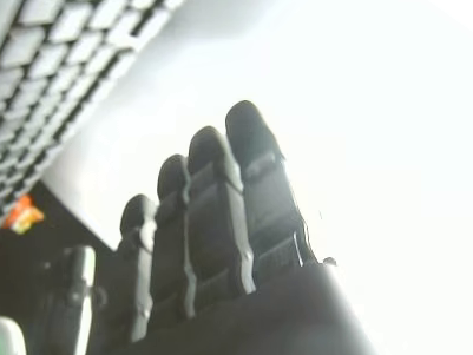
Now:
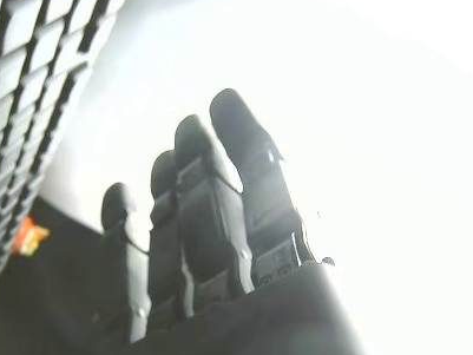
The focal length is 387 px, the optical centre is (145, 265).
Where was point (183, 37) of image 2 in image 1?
[204, 80]
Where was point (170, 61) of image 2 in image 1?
[188, 98]
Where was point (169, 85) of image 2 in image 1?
[182, 119]
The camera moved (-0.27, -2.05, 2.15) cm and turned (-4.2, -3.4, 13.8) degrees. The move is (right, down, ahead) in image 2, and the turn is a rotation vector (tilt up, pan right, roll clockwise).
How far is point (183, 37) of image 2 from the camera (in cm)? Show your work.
Match in image 1: (204, 80)
Lens distortion: small
With the camera's turn undone = (204, 80) rotated by (4.2, 3.4, -13.8) degrees = (179, 30)
Shift in y = 30 - 37 = -7 px, too small to triangulate
Depth by eye: about 43.2 cm
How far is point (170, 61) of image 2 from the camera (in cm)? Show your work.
Match in image 1: (188, 98)
Lens distortion: small
With the camera's turn undone = (188, 98) rotated by (4.2, 3.4, -13.8) degrees = (167, 54)
Shift in y = 54 - 61 = -7 px, too small to triangulate
Depth by eye: about 45.6 cm
